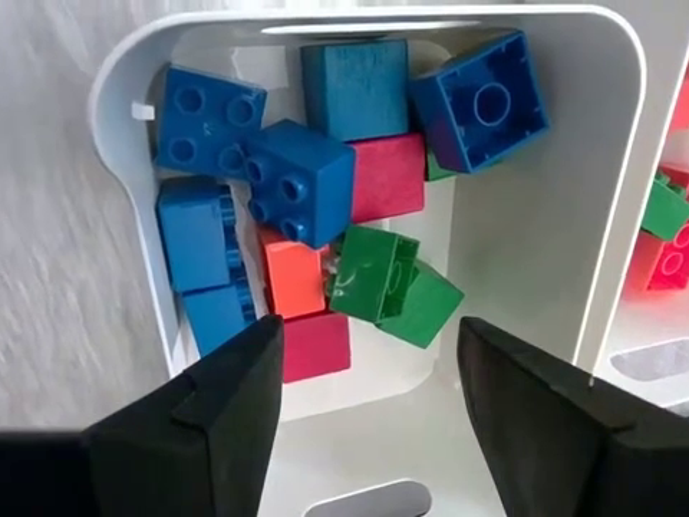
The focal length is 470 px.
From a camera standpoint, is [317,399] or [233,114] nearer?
[233,114]

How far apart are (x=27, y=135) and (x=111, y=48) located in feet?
0.14

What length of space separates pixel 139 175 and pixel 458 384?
0.608ft

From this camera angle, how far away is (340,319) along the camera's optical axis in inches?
7.28

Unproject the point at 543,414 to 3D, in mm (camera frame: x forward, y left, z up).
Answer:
(75, -32, -25)

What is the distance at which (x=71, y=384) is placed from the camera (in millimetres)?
199

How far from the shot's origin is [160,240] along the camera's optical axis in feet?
0.48

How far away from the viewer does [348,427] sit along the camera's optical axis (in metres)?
0.24

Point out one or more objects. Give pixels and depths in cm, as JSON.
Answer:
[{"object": "white tray", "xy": [503, 216], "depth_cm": 18.8}]

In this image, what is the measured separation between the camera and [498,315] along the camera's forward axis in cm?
20.1

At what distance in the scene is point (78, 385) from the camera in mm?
201

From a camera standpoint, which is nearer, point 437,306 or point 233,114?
point 233,114

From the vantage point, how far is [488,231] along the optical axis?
199 mm

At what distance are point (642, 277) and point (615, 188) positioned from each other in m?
0.14

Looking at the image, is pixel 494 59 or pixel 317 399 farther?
pixel 317 399

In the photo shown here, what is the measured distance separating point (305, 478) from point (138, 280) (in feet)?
0.38

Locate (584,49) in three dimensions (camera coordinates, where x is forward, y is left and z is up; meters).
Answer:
(0.131, -0.067, 0.058)

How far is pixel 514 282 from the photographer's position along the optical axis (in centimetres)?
18.8
